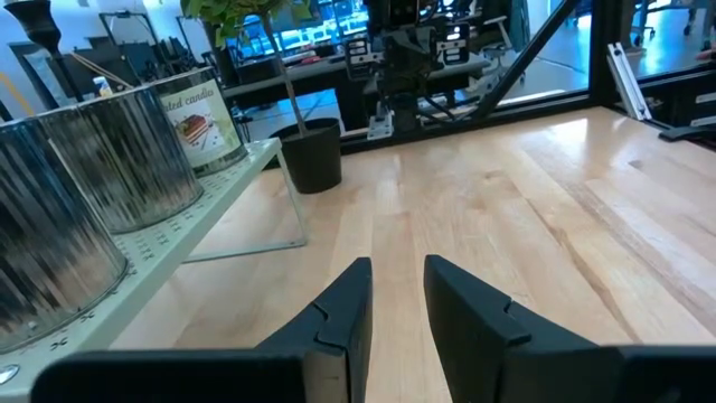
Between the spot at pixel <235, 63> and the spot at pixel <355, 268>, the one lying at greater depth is the spot at pixel <235, 63>.
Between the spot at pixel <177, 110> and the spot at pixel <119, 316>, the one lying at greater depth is the spot at pixel <177, 110>.
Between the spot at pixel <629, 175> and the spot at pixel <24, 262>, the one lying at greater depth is the spot at pixel <629, 175>.
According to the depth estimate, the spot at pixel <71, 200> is 18 cm from the camera.
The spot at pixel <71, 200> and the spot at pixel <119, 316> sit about 6 cm from each other.
